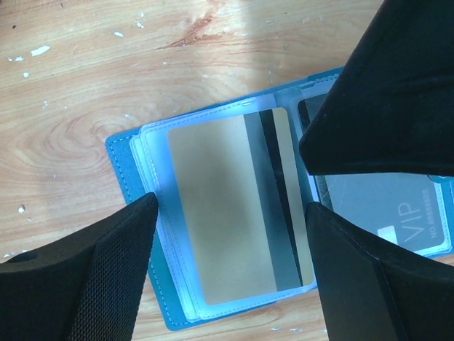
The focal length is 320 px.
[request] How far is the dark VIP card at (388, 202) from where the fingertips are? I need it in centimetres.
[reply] I estimate 7.3 cm.
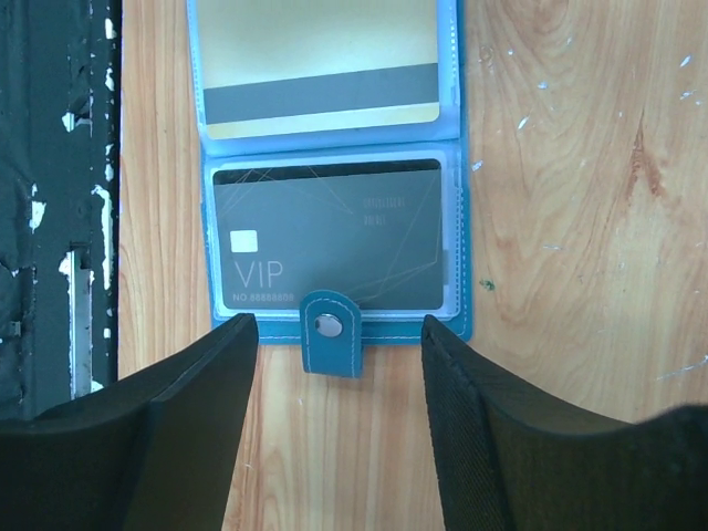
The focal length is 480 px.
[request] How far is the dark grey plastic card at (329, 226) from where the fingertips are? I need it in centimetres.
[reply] I estimate 4.2 cm.
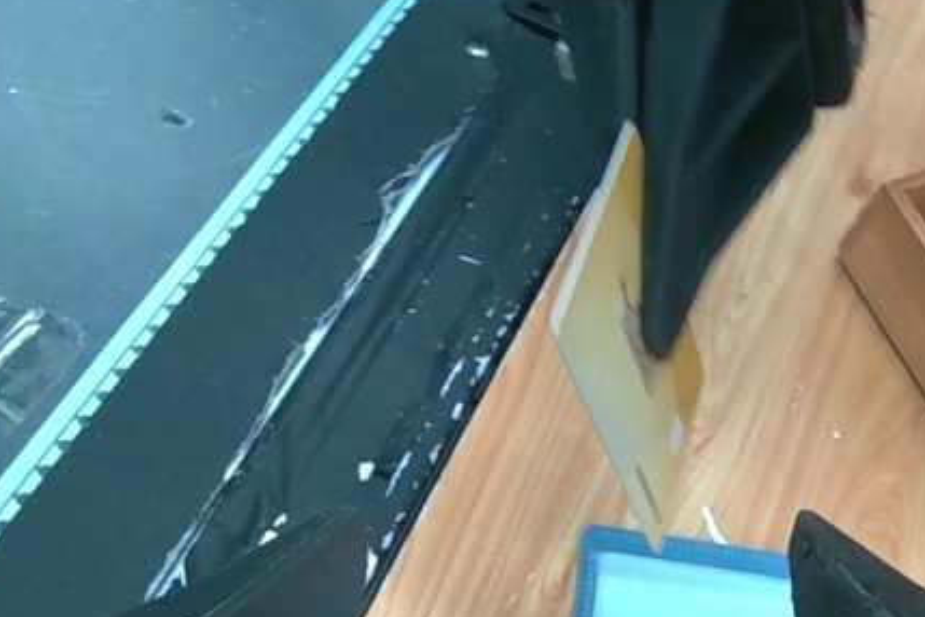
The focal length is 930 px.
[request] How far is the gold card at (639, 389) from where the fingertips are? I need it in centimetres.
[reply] I estimate 5.9 cm.
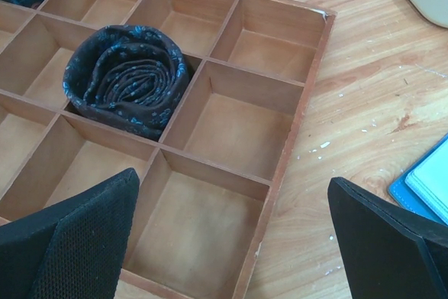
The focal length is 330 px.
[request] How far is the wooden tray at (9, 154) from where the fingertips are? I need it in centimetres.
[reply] I estimate 23.6 cm.
